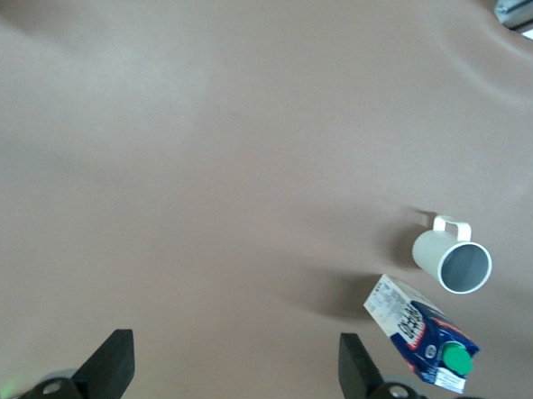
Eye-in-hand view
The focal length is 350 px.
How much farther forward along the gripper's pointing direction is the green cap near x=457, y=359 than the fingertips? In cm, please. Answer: 25.9
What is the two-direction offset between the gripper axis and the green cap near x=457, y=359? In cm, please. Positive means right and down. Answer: +25.9, +13.6
